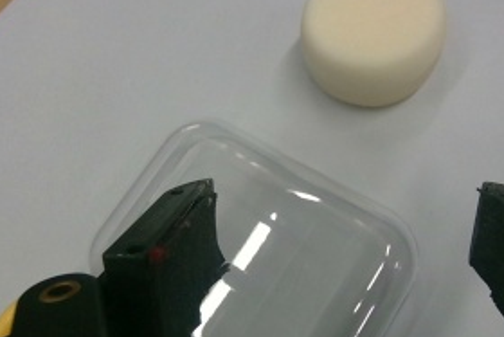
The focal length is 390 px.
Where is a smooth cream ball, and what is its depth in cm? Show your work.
Pixel: (375, 18)
Opposite edges: (301, 42), (443, 42)
Apparent span = 443 - 301 = 142 px
Actual span: about 6.3 cm
Distance = focal length * actual span / apparent span = 390 * 6.3 / 142 = 17.3 cm
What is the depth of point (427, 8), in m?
0.168
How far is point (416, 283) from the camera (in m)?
0.166
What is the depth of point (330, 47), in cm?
17.0
